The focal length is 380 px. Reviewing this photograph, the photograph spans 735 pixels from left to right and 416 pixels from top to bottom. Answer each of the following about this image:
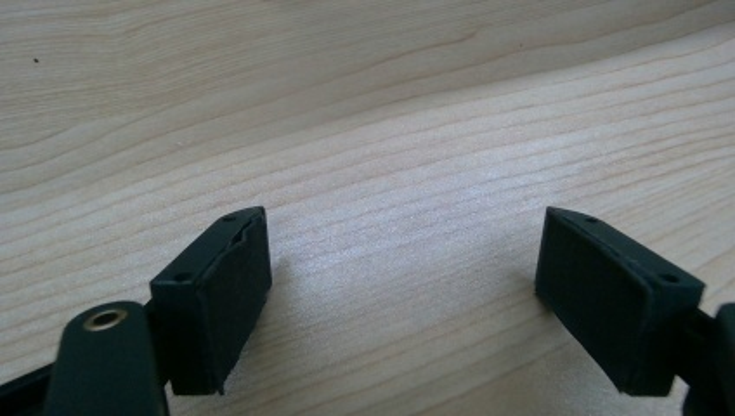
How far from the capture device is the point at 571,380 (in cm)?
9.1

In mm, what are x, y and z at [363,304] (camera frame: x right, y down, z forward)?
(-1, 26, 100)

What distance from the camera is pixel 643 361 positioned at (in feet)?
0.20

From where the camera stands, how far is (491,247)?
0.355 ft

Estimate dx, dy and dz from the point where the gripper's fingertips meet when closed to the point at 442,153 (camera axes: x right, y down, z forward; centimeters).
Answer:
(1.5, -2.5, 1.2)

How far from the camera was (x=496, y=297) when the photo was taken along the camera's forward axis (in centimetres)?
10.1

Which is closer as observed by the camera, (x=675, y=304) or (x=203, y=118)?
(x=675, y=304)

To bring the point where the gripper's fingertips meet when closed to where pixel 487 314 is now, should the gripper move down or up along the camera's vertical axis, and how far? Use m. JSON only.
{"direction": "down", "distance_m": 0.022}

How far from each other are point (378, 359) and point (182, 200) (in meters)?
0.07

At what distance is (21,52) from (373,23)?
5.56 inches

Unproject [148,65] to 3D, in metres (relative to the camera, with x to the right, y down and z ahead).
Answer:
(-0.085, -0.056, 0.145)

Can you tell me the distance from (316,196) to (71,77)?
0.11 meters

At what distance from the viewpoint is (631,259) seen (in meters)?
0.06

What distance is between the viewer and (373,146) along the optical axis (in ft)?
0.41

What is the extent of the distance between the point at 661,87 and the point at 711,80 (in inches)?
0.81

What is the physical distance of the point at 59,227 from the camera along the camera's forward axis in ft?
0.36

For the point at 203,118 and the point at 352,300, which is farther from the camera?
the point at 203,118

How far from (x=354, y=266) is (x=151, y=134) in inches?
3.34

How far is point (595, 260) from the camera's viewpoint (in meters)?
0.07

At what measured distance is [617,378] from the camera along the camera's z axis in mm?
65

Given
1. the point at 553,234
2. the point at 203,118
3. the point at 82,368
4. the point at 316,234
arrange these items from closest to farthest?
the point at 82,368, the point at 553,234, the point at 316,234, the point at 203,118

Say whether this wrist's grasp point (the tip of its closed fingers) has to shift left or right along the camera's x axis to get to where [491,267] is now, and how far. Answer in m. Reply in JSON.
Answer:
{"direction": "right", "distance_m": 0.025}

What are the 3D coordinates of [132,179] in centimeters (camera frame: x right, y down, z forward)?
(-7.5, -0.9, 11.9)

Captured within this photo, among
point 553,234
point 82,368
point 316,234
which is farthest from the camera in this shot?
point 316,234

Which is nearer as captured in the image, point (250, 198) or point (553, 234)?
point (553, 234)

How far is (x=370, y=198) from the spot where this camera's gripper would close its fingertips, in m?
0.01

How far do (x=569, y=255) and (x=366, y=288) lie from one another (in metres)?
0.05
